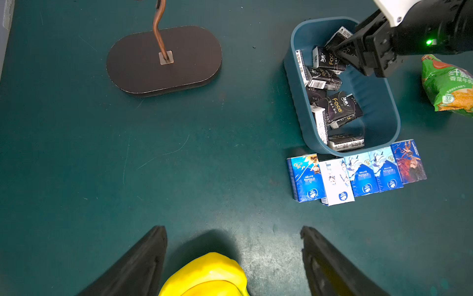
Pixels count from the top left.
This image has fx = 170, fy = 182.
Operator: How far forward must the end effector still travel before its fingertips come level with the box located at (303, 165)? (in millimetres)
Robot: 186 mm.
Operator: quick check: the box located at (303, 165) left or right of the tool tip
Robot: Right.
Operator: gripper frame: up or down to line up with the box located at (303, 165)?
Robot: Down.
